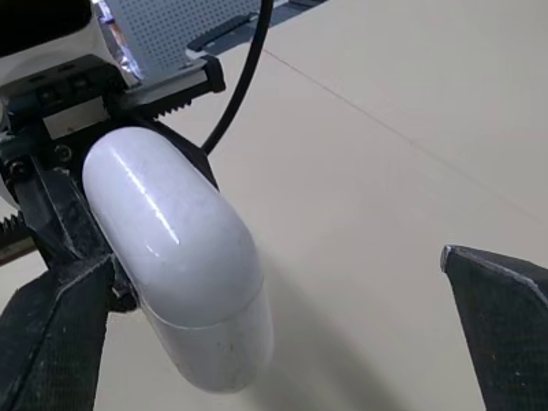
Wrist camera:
[request] Tell me the distance from the viewpoint to the spot at (355, 395). (Unit: inches) Just the number.
[reply] 10.2
[request] How much further away from here is the spot at (314, 100) than the spot at (163, 303), in inches? Just the number.
[reply] 17.1
[request] camera-to-spot at (431, 191) minus camera-to-spot at (304, 384), in inches? Just the number.
[reply] 3.6
[request] Which one's nearer, the spot at (304, 305) or the spot at (216, 322)?
[reply] spot at (216, 322)
[request] Estimate how far the spot at (431, 191) lies from the spot at (304, 384) in the physical scene. (Unit: inches) Just the number.
[reply] 6.4
